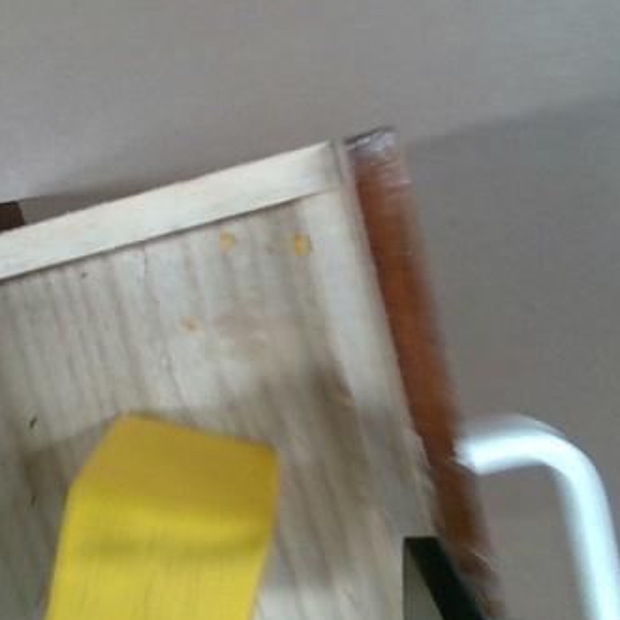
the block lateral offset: left by 0.2 inches
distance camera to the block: 5.8 inches
